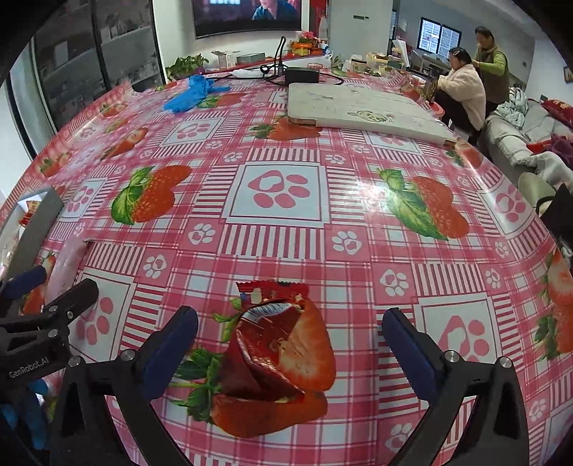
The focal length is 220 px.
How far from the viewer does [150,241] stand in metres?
0.139

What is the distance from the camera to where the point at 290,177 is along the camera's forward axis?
6.81 inches

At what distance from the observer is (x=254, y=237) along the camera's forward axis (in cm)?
14.0

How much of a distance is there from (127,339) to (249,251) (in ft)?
0.320

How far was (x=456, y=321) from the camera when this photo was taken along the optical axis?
103mm

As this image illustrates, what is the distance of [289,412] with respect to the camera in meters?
0.083

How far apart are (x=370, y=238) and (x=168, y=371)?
0.136 meters

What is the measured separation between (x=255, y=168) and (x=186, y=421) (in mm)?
188

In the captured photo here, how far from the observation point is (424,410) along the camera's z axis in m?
0.076

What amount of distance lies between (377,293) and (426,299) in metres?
0.034

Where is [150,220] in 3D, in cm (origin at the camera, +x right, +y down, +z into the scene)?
(-11.0, -1.9, 15.0)

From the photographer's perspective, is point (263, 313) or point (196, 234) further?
point (196, 234)

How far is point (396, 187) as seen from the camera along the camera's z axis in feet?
0.553

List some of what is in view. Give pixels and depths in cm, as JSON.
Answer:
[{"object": "white flat board", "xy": [362, 108], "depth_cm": 25.5}, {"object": "red snack packet", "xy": [272, 344], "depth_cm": 7.7}]

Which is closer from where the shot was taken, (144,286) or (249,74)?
(144,286)

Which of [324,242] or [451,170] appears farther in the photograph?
[451,170]

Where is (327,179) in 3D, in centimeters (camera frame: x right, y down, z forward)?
(3.2, -5.3, 17.1)

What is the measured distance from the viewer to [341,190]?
0.164 m
